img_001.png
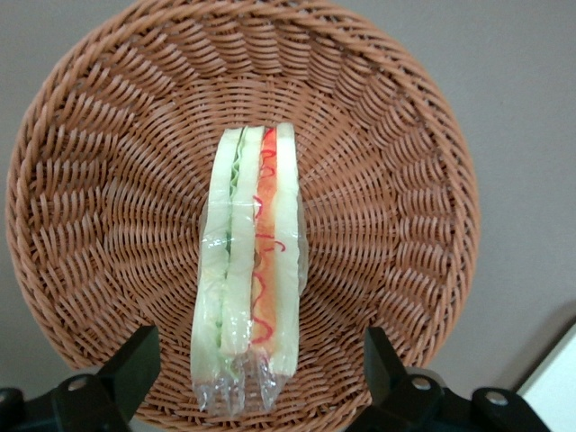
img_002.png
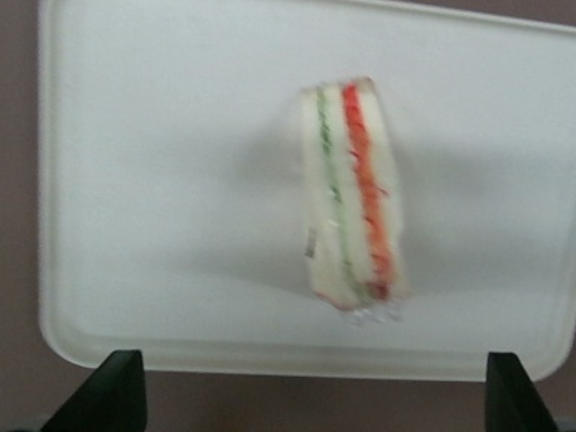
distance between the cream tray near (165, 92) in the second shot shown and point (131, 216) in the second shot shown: 3.4in
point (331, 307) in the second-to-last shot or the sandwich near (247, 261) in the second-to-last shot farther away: point (331, 307) in the second-to-last shot
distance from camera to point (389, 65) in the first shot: 7.5in
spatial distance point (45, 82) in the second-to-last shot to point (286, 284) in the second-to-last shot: 7.1in
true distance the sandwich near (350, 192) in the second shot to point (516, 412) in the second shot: 9.9in
